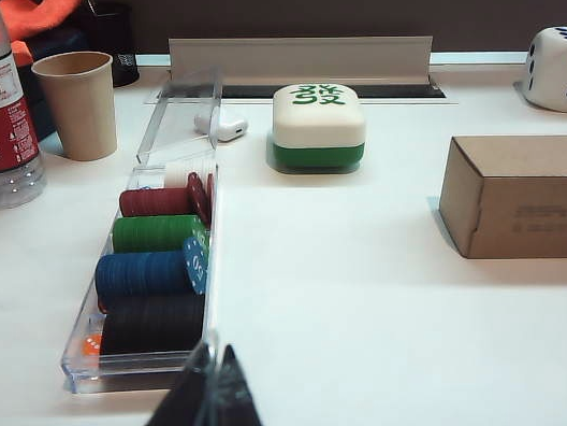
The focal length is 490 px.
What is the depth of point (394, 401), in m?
0.255
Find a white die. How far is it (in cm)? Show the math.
Pixel: (558, 82)
Edges: (558, 27), (558, 110)
Size in pixels = 110 − 27 = 83 px
True size ≈ 9.7 cm
Depth = focal length × true size ÷ size in pixels = 490 × 9.7 ÷ 83 = 57.3 cm
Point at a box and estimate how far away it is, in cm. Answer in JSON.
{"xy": [518, 194], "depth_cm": 32.6}
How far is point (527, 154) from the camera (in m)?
0.345
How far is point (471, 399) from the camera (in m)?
0.255
